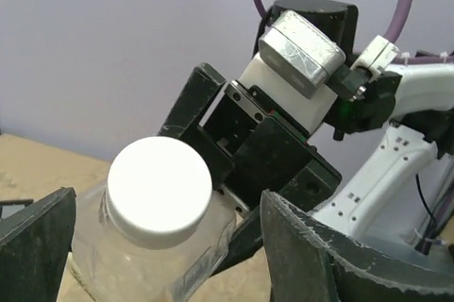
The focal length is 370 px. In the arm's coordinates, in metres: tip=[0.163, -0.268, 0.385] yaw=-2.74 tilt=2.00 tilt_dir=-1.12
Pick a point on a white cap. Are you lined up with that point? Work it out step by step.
White cap: pixel (159, 192)
Going straight down, the gripper lands at: (166, 201)
Error right in the image ≈ -0.003 m
Error up in the image ≈ -0.012 m (measured parallel to the ground, though from here the point appears above the landing spot)
Image right, in the arm's axes = (cos(yaw), sin(yaw)) = (cos(-2.74), sin(-2.74)) = (-0.920, -0.391)
Image up, in the arm's axes = (-sin(yaw), cos(yaw)) = (0.391, -0.920)
Move = error right × image right + error up × image up = -0.003 × (-0.920, -0.391) + (-0.012) × (0.391, -0.920) = (-0.002, 0.012) m
Goal = tip + move = (0.163, -0.268) + (-0.002, 0.012) = (0.161, -0.256) m
Distance to move = √((-0.002)² + 0.012²) = 0.012 m
Lined up (within 0.02 m)? 0.012 < 0.02, so yes
